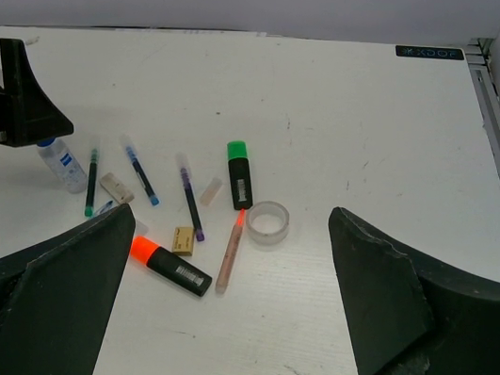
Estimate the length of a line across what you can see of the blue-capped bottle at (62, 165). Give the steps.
True size ~ 3.1 cm
Opposite edges: (53, 172), (74, 157)
Size in pixels = sqrt((74 - 53)**2 + (172 - 157)**2) = 26 px
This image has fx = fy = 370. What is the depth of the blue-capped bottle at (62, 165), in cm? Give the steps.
Distance = focal length * true size / size in pixels = 370 * 3.1 / 26 = 44.1 cm
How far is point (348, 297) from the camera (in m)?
0.125
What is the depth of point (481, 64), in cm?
63.0
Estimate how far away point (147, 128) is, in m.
0.566
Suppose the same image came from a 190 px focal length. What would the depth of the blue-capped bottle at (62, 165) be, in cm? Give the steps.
Distance = focal length * true size / size in pixels = 190 * 3.1 / 26 = 22.7 cm
